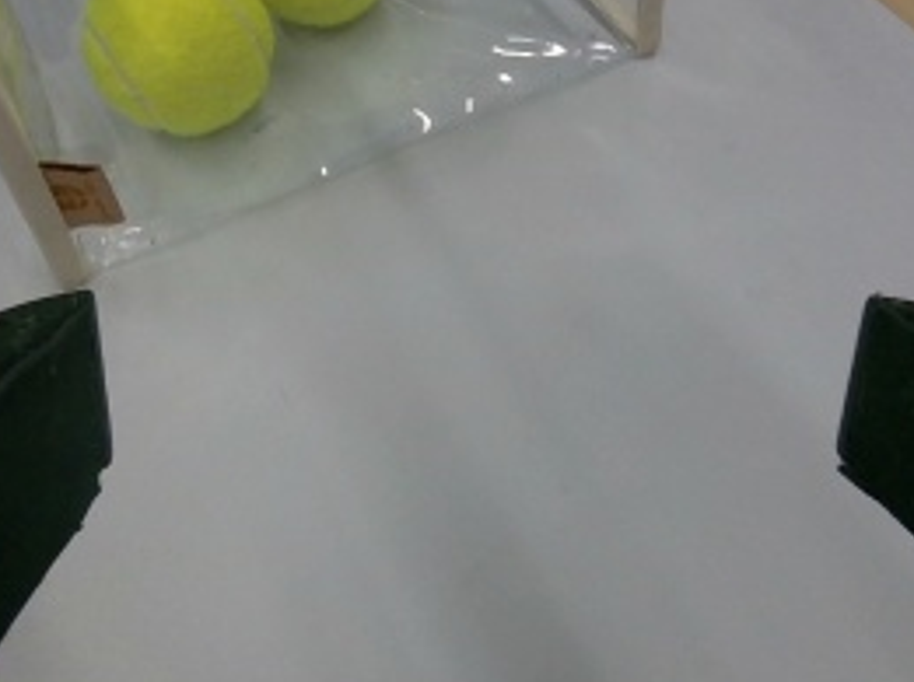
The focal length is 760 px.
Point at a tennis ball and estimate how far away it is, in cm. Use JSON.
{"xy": [176, 36], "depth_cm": 24.5}
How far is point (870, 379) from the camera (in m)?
0.085
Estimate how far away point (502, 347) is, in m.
0.250
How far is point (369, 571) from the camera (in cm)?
21.6
